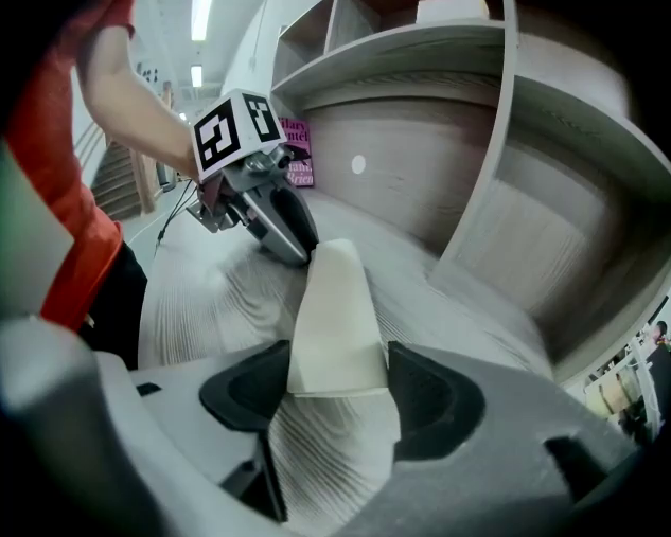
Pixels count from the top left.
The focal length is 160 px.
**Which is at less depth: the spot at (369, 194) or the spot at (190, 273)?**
the spot at (190, 273)

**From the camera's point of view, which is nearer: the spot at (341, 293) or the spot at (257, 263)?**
the spot at (341, 293)

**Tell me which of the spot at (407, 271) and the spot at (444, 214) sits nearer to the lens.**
the spot at (407, 271)

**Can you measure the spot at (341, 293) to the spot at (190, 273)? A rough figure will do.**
20 centimetres

